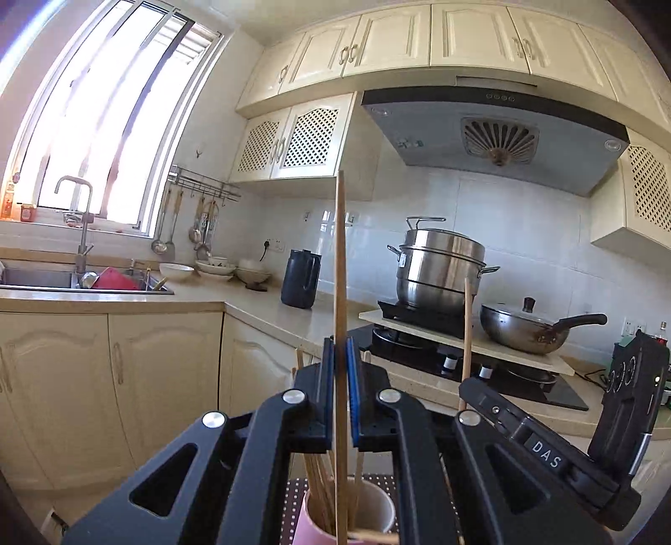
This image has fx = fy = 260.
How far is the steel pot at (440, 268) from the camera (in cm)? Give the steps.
Actual size ≈ 24.1 cm
Opposite edges: (429, 310), (446, 229)
Size in pixels = √((446 − 429)² + (310 − 229)²) = 83 px
Depth = focal length × actual size / size in pixels = 260 × 24.1 / 83 = 75.5 cm
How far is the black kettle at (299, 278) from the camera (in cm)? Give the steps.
Actual size ≈ 14.2 cm
Opposite edges: (284, 275), (318, 282)
Size in pixels = √((318 − 284)² + (282 − 275)²) = 35 px
Depth = focal length × actual size / size in pixels = 260 × 14.2 / 35 = 105.5 cm
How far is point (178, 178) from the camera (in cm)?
108.2
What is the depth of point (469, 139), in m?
0.76
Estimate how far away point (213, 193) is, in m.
1.29
